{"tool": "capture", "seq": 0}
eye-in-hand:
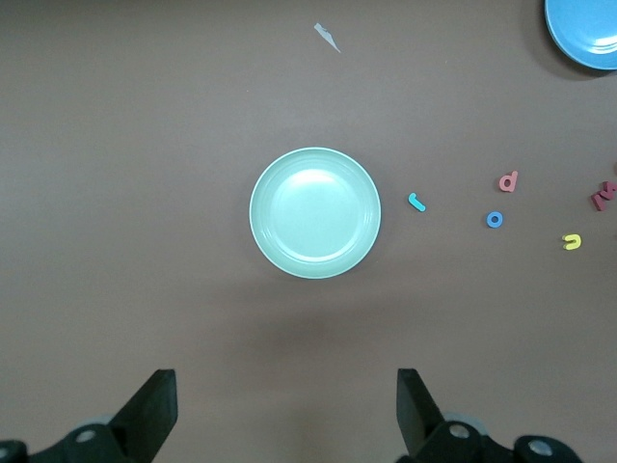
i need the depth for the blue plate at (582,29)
~54.5 centimetres
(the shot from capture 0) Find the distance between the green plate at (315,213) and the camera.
~58.2 centimetres
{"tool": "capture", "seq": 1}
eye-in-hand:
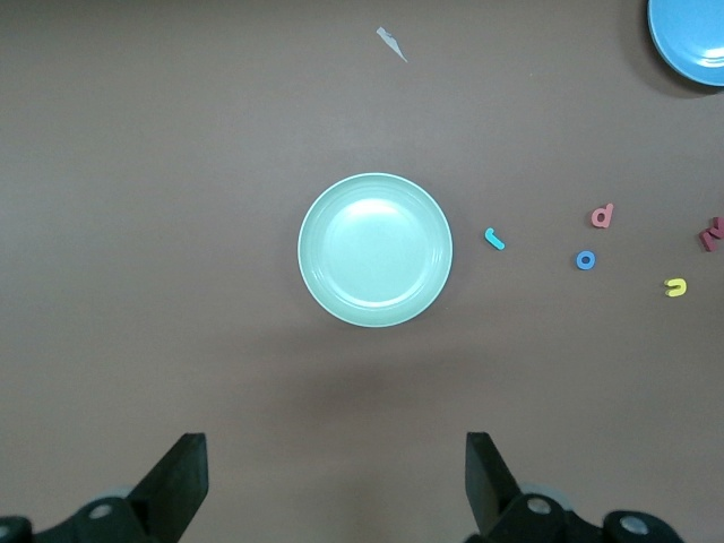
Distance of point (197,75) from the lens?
~55.9 centimetres
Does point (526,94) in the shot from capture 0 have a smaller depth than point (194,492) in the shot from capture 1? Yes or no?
No
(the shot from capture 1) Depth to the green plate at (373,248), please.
~58.1 centimetres
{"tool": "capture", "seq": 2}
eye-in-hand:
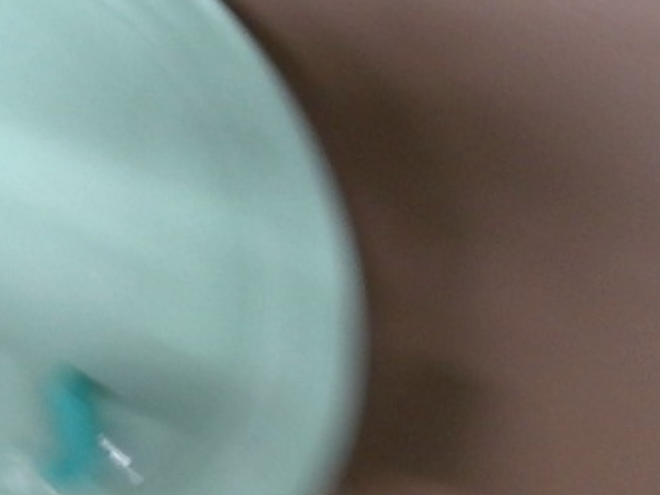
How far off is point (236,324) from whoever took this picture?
~17.9 centimetres
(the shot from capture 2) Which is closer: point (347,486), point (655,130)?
Point (655,130)
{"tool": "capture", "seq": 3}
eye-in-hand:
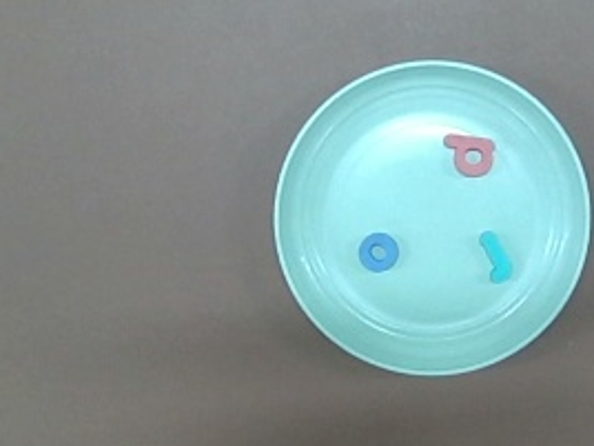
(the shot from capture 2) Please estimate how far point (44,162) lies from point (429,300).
~9.4 centimetres
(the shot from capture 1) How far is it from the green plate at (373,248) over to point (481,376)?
~23.1 centimetres
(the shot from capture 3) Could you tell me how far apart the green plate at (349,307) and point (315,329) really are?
~3.1 centimetres
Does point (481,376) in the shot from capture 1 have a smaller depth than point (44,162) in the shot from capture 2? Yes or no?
No
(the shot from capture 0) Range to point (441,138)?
~57.1 centimetres
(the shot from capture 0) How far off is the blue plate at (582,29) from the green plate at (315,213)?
~47.6 centimetres
